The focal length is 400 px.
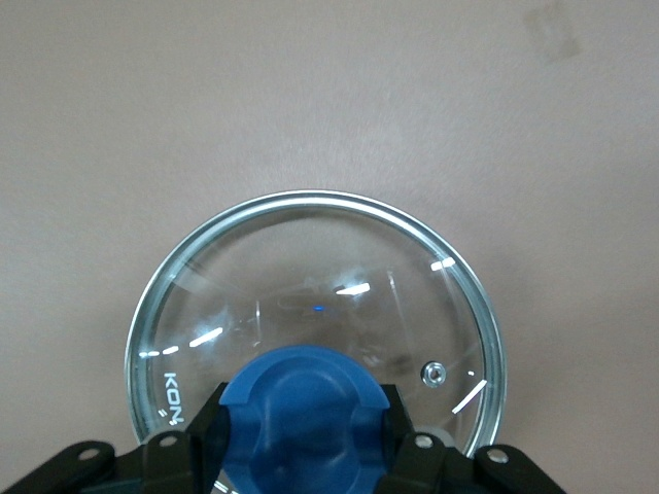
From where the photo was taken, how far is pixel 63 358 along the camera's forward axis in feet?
0.67

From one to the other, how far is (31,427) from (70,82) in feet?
0.59

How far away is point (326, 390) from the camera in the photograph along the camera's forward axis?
0.490ft

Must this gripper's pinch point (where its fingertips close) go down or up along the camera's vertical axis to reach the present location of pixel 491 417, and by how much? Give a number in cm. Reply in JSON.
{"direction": "down", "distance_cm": 2.1}

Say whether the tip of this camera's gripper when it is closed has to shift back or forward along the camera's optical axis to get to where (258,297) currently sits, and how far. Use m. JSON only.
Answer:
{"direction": "forward", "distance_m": 0.050}

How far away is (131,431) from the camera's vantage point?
20.7cm

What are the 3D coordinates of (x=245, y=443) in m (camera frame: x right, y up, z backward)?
(-0.029, -0.064, -0.132)

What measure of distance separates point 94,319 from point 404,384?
0.17m

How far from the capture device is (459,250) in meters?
0.20

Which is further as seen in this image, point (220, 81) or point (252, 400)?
point (220, 81)

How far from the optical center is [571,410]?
209 millimetres

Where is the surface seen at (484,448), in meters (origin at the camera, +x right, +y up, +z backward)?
(0.042, -0.055, -0.110)

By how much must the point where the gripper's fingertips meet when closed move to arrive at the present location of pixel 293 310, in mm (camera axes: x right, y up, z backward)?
(-11, 31, -51)

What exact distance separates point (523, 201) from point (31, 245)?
0.25 metres

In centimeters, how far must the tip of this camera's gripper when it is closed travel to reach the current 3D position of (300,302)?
6.2

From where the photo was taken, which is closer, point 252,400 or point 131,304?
point 252,400

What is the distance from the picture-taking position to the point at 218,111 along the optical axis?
0.658 ft

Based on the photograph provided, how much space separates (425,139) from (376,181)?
3.3 centimetres

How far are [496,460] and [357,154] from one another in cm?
14.7

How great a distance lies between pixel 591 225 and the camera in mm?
206

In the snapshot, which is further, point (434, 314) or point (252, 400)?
point (434, 314)

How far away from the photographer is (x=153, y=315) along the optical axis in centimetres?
19.9

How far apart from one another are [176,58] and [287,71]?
0.06 meters

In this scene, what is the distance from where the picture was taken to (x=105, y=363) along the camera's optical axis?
8.07 inches

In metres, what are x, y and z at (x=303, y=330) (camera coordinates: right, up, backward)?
(-0.016, -0.043, -0.214)
